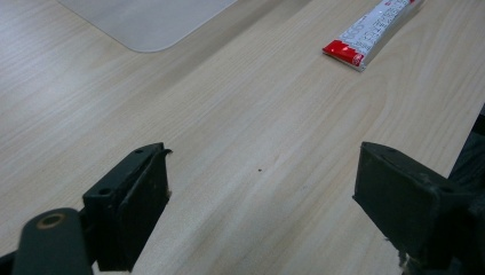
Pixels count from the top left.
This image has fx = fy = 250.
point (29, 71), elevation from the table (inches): 0.0
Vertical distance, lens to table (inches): 5.4
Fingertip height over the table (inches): 1.4
